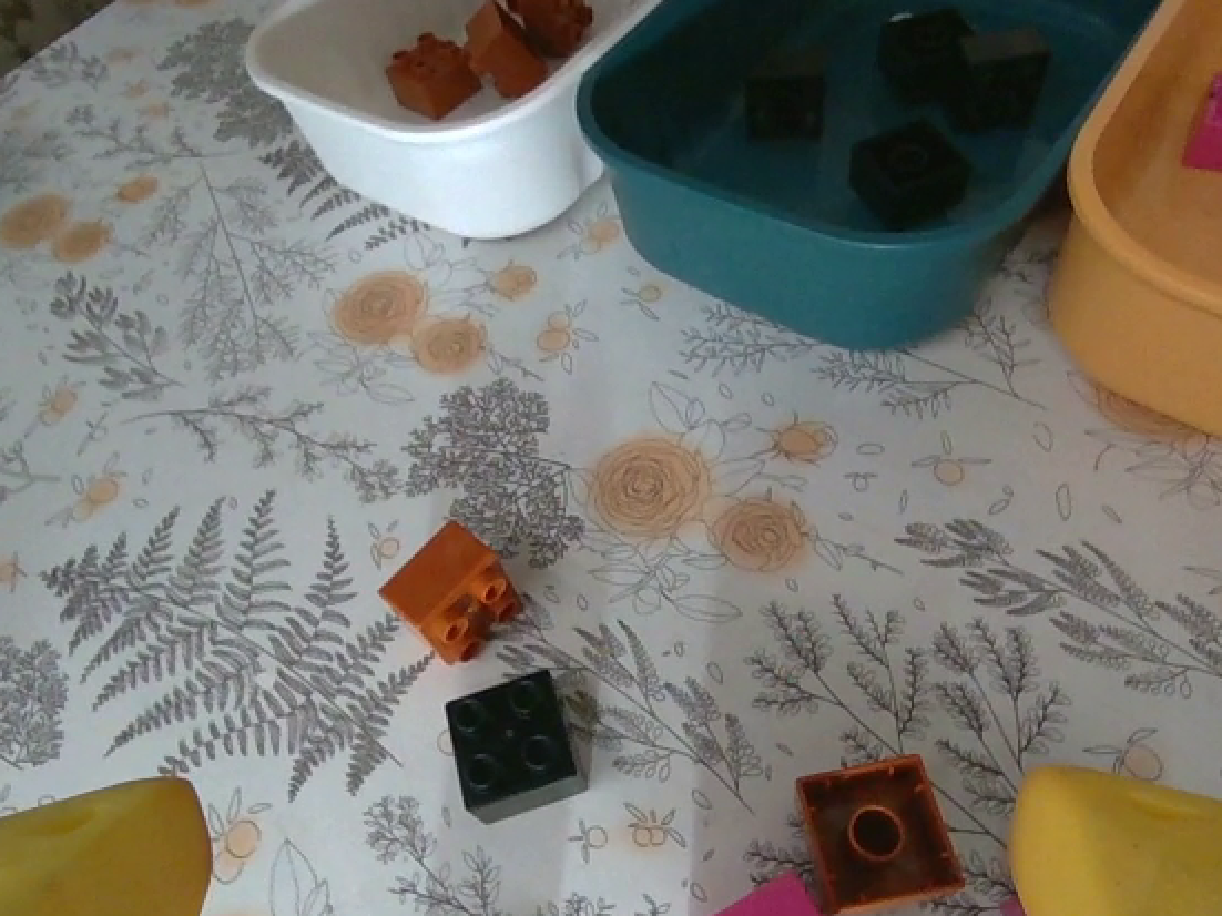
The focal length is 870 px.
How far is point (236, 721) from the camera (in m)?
0.27
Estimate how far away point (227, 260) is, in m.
0.39
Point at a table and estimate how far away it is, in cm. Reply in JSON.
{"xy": [216, 400], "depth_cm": 34.8}
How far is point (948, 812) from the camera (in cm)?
22.8
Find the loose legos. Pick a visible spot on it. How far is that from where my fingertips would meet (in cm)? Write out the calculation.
Where the fingertips would meet: at (609, 817), depth ≈ 9.3 cm
Loose legos: at (515, 744), depth ≈ 23.5 cm
Forward = object depth − fingertip depth = 23.5 − 9.3 = 14.2 cm
Right of the fingertips ≈ -2.4 cm
Down from the fingertips ≈ 3.4 cm
Distance = √(forward² + right² + down²) = √(14.2² + (-2.4)² + 3.4²) = 14.8 cm
